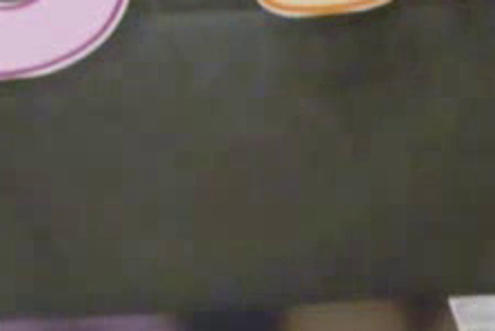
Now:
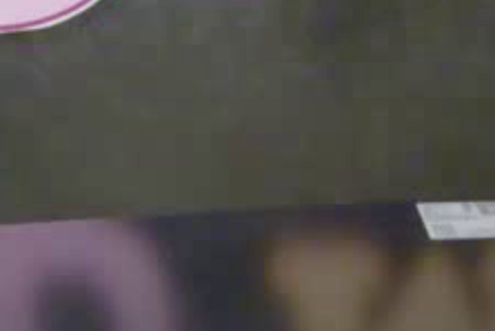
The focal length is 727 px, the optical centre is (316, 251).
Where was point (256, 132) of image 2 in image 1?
[270, 184]
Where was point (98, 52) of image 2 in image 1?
[101, 101]
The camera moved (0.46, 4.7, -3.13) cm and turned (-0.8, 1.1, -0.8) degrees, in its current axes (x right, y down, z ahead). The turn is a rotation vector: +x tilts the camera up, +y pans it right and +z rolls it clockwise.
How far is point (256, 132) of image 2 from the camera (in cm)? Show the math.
Match in image 1: (270, 184)
Lens distortion: too large to triangulate
Estimated depth ≈ 62.2 cm
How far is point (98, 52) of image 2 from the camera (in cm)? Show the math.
Match in image 1: (101, 101)
Lens distortion: too large to triangulate
Estimated depth ≈ 58.9 cm
